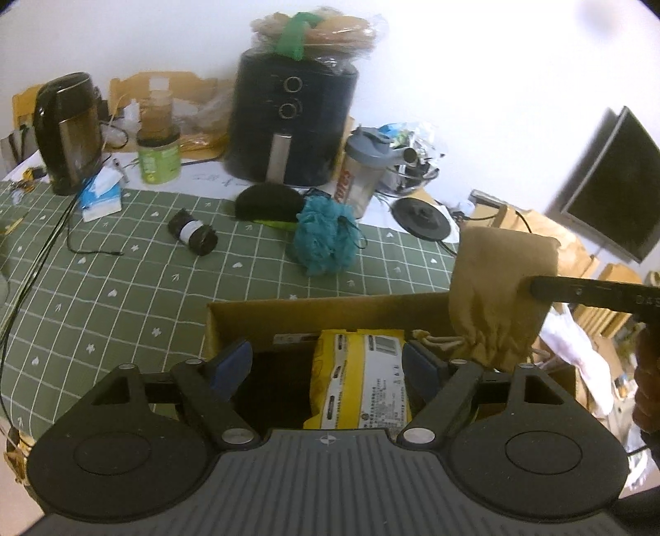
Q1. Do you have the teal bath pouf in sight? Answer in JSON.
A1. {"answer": true}

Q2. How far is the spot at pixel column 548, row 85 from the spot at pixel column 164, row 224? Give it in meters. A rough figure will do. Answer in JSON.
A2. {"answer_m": 1.16}

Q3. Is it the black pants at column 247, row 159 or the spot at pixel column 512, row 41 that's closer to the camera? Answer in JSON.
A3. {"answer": null}

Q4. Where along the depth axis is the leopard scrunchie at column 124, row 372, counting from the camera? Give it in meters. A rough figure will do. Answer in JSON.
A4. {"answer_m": null}

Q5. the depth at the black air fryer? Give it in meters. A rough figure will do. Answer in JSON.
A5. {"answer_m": 0.52}

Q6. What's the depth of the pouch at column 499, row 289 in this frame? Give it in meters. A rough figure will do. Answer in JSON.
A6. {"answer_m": 0.20}

